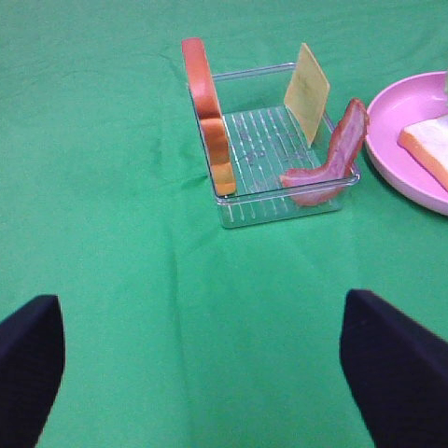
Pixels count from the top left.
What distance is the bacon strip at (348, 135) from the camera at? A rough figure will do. Roughly 43 centimeters
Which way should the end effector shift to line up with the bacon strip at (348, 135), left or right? Right
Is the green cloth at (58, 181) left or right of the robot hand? Left
